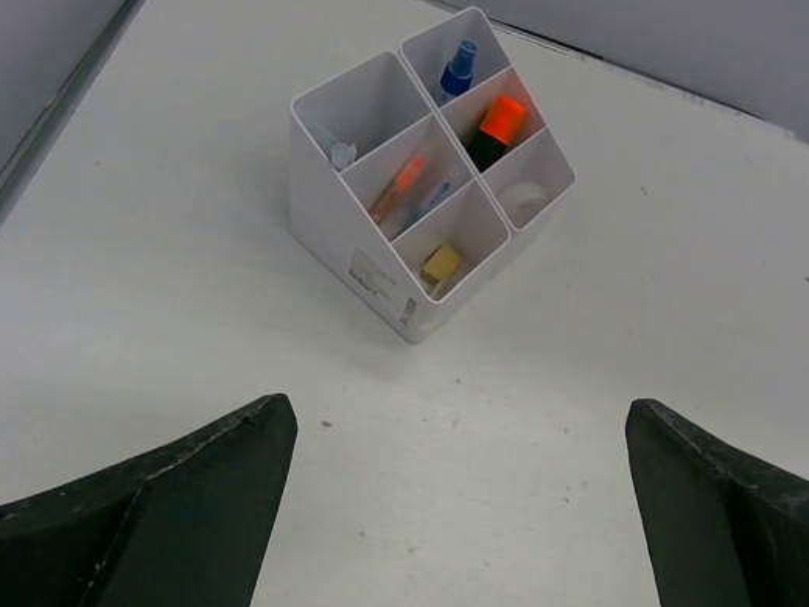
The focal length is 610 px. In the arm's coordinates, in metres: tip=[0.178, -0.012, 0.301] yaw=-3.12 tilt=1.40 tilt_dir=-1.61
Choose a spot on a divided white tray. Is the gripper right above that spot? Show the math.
Divided white tray: pixel (378, 108)
Where the gripper would land: (325, 574)
Gap right in the image ≈ -0.012 m, ignoring height (the point only appears right of the landing spot because of the viewpoint)
Gap up in the image ≈ 0.306 m
Image right, in the arm's axes = (cos(yaw), sin(yaw)) = (cos(-3.12), sin(-3.12)) = (-1.000, -0.022)
Image up, in the arm's axes = (-sin(yaw), cos(yaw)) = (0.022, -1.000)
Move = gap right × image right + gap up × image up = -0.012 × (-1.000, -0.022) + 0.306 × (0.022, -1.000) = (0.019, -0.306) m
Goal = tip + move = (0.178, -0.012) + (0.019, -0.306) = (0.197, -0.318) m
Distance to move = √(0.019² + (-0.306)²) = 0.307 m
Lined up (within 0.02 m)? 0.307 ≥ 0.02, so no
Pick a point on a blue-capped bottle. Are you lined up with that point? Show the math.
Blue-capped bottle: pixel (458, 73)
Where the gripper would land: (325, 574)
Gap right in the image ≈ 0.041 m
Gap up in the image ≈ 0.344 m
Image right, in the arm's axes = (cos(yaw), sin(yaw)) = (cos(-3.12), sin(-3.12)) = (-1.000, -0.022)
Image up, in the arm's axes = (-sin(yaw), cos(yaw)) = (0.022, -1.000)
Move = gap right × image right + gap up × image up = 0.041 × (-1.000, -0.022) + 0.344 × (0.022, -1.000) = (-0.033, -0.345) m
Goal = tip + move = (0.178, -0.012) + (-0.033, -0.345) = (0.145, -0.357) m
Distance to move = √((-0.033)² + (-0.345)²) = 0.347 m
Lined up (within 0.02 m)? 0.347 ≥ 0.02, so no
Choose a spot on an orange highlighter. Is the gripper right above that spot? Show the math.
Orange highlighter: pixel (420, 159)
Where the gripper would land: (325, 574)
Gap right in the image ≈ 0.024 m
Gap up in the image ≈ 0.281 m
Image right, in the arm's axes = (cos(yaw), sin(yaw)) = (cos(-3.12), sin(-3.12)) = (-1.000, -0.022)
Image up, in the arm's axes = (-sin(yaw), cos(yaw)) = (0.022, -1.000)
Move = gap right × image right + gap up × image up = 0.024 × (-1.000, -0.022) + 0.281 × (0.022, -1.000) = (-0.018, -0.282) m
Goal = tip + move = (0.178, -0.012) + (-0.018, -0.282) = (0.160, -0.294) m
Distance to move = √((-0.018)² + (-0.282)²) = 0.283 m
Lined up (within 0.02 m)? 0.283 ≥ 0.02, so no
